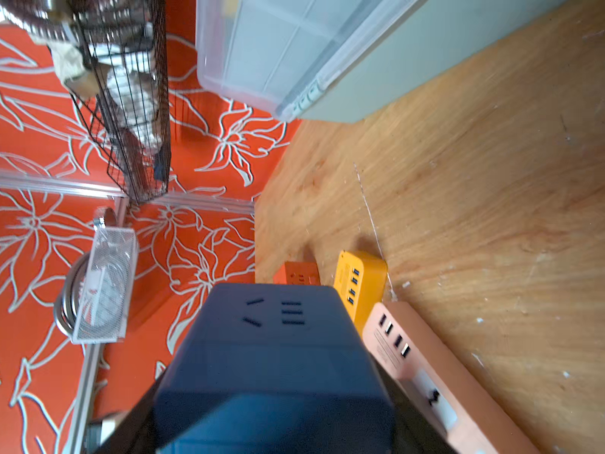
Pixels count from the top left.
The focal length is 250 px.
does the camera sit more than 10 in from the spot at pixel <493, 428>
No.

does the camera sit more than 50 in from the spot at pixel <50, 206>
No.

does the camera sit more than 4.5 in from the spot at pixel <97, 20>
Yes.

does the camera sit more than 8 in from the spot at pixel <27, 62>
Yes.

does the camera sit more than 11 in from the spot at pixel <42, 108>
Yes.

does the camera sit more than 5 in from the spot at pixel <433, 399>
Yes.

